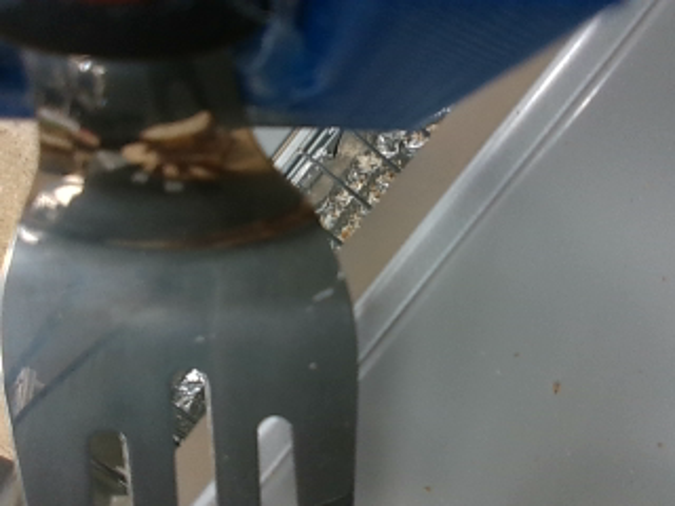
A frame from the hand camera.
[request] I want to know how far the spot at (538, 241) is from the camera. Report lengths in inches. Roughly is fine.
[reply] approx. 6 inches
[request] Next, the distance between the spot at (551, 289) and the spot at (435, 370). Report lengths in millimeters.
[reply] approx. 32 millimeters
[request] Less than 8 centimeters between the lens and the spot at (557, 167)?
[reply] no
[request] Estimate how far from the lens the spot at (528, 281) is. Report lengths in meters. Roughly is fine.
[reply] approx. 0.14 meters
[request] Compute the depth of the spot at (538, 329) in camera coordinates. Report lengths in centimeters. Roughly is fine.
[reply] approx. 15 centimeters
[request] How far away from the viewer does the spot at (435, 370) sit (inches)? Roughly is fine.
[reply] approx. 6 inches
